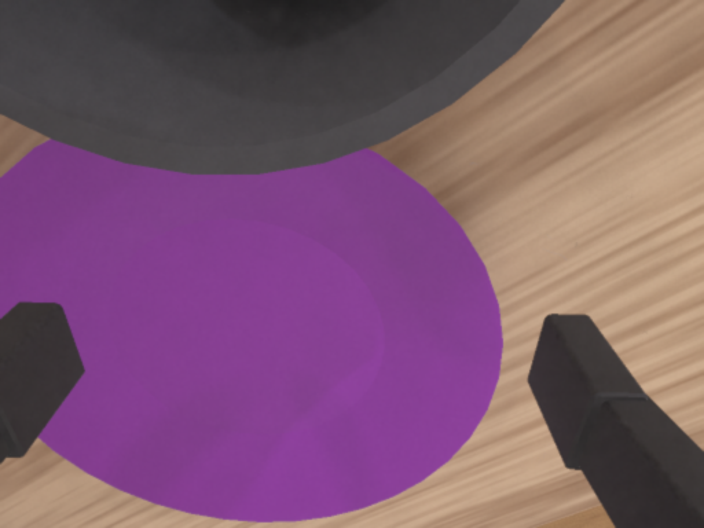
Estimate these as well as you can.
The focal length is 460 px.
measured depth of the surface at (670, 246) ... 16.3 cm
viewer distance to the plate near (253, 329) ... 18.0 cm
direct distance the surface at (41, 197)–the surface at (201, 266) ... 5.2 cm
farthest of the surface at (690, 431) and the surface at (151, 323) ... the surface at (690, 431)
